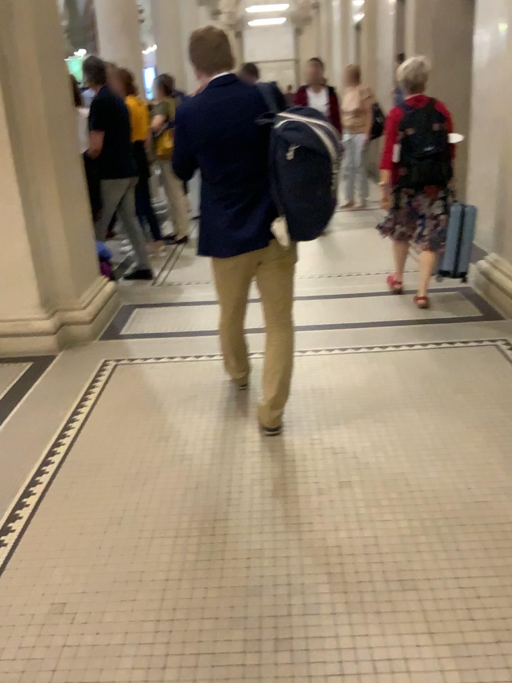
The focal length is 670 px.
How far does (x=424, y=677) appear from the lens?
5.66ft

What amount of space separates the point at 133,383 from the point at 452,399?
170 cm

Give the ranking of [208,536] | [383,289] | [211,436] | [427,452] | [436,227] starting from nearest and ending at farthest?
[208,536] < [427,452] < [211,436] < [436,227] < [383,289]

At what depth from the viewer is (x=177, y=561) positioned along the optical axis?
87.7 inches

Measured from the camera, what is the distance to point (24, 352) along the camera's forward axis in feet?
13.9

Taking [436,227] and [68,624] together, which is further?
[436,227]

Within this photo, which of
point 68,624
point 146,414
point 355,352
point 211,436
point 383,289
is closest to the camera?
point 68,624

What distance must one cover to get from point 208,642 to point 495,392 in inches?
79.8

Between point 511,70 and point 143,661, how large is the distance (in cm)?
396

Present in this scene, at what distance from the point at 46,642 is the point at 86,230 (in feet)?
10.9

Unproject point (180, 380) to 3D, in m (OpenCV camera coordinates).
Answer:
(-0.42, 0.22, 3.70)

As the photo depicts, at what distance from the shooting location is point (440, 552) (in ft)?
7.15

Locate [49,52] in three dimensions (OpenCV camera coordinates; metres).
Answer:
(-1.24, -1.73, 4.05)

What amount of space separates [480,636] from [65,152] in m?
3.77

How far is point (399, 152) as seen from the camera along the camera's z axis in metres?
4.29

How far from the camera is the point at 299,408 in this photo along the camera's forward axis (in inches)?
128

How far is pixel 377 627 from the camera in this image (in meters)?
1.90

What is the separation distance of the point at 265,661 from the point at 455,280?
3.56 metres

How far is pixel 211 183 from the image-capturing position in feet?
9.18

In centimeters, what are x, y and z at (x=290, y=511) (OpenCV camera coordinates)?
(13, 63, 246)

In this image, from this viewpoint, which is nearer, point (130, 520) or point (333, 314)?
point (130, 520)

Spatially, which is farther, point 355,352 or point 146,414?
point 355,352

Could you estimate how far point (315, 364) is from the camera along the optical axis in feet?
12.4
